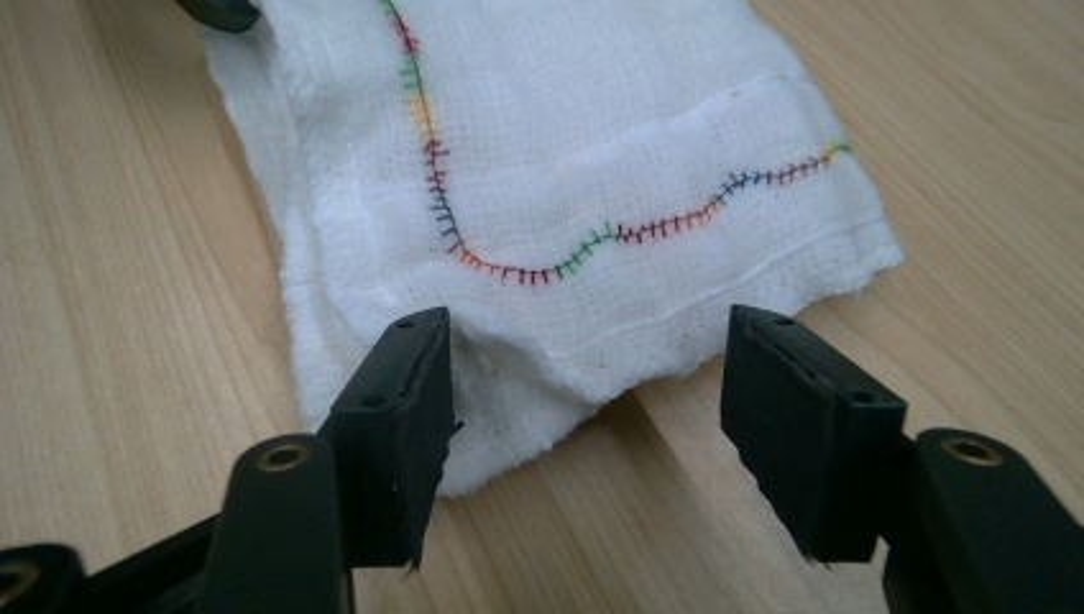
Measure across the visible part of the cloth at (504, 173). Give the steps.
True size: about 13.0 cm
Edge pixels: (284, 288), (774, 33)
Apparent size = sqrt((774 - 284)^2 + (288 - 33)^2) = 552 px
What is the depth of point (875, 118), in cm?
16.9
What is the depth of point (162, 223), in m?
0.137
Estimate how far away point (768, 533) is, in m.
0.115
